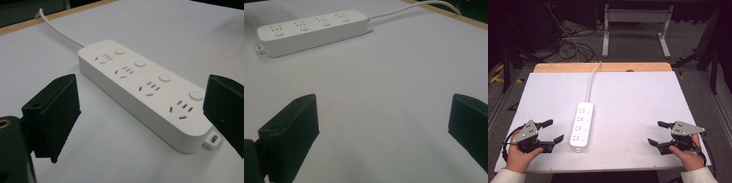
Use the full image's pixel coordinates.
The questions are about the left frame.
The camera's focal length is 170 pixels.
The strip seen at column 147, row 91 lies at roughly 18.6 cm from the camera.
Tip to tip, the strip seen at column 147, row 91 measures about 21.8 cm.
